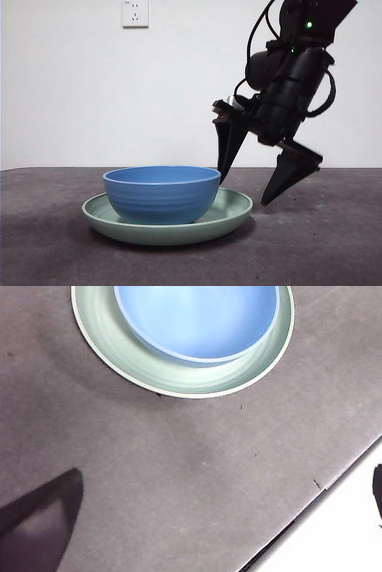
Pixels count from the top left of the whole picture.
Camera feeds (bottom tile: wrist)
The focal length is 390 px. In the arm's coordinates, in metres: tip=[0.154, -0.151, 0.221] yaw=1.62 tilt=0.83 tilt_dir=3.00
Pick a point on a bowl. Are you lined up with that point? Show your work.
Bowl: pixel (195, 288)
Spot straight below the gripper: (180, 534)
Gap right in the picture: about 0.003 m
Gap up in the picture: about 0.223 m
Picture right, in the arm's axes = (cos(yaw), sin(yaw)) = (cos(1.62), sin(1.62)) = (-0.049, 0.999)
Picture up, in the arm's axes = (-sin(yaw), cos(yaw)) = (-0.999, -0.049)
Move = gap right * picture right + gap up * picture up = 0.003 * (-0.049, 0.999) + 0.223 * (-0.999, -0.049) = (-0.223, -0.008) m
Target = tip + move = (0.154, -0.151) + (-0.223, -0.008) = (-0.069, -0.159) m
Length of the move = sqrt((-0.223)^2 + (-0.008)^2) = 0.223 m
Lined up (within 0.02 m)? 0.223 >= 0.02, so no
